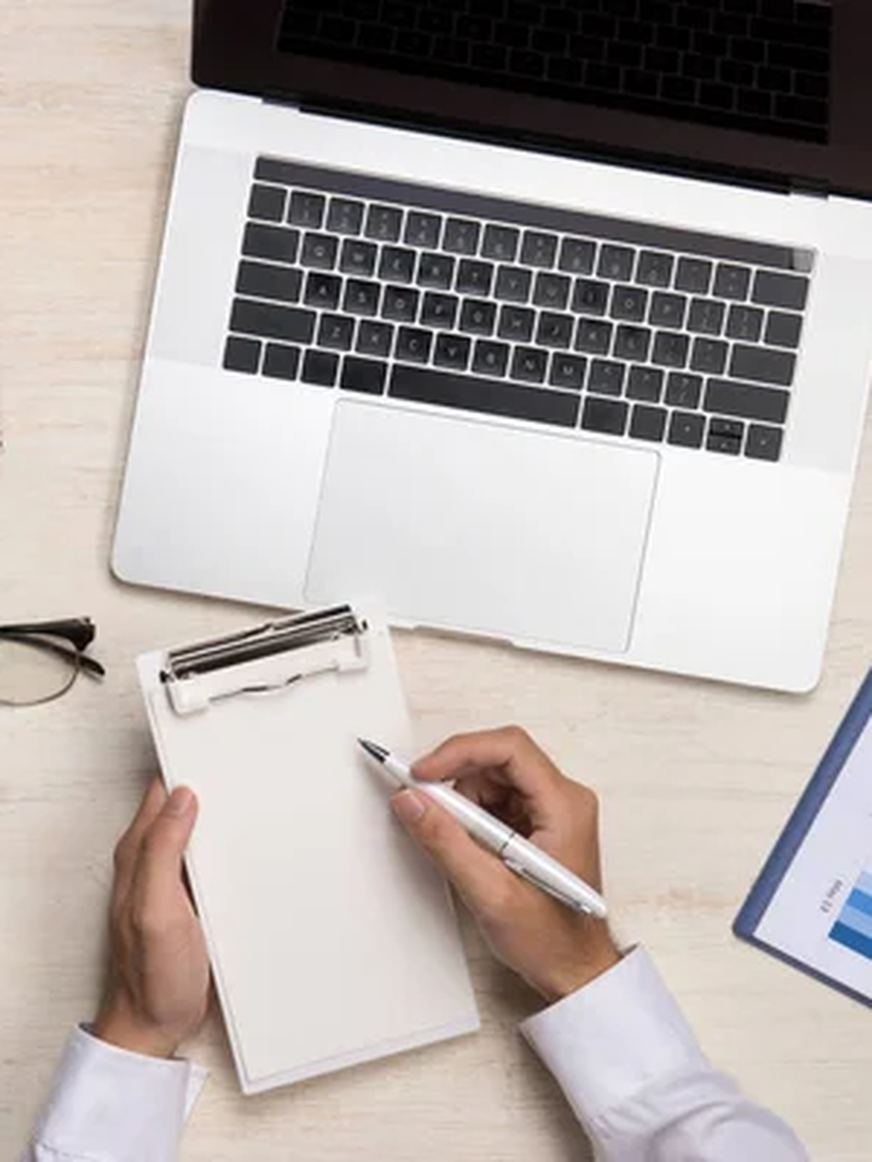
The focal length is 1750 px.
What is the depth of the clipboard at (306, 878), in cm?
102.7
